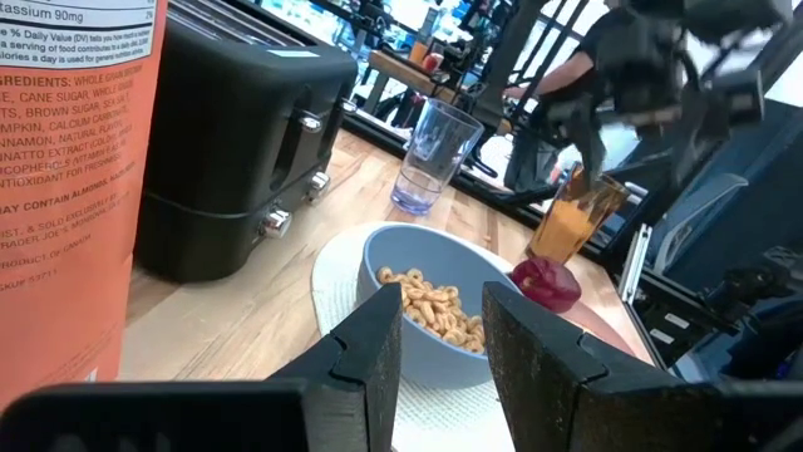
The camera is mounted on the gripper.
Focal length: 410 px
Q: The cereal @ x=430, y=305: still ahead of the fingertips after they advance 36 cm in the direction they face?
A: No
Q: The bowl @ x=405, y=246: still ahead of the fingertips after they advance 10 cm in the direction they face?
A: Yes
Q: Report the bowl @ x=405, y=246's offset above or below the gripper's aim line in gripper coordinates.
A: Down by 8.5 cm
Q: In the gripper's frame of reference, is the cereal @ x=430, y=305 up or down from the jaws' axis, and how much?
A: Down by 11.4 cm
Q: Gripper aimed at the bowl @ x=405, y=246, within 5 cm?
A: No
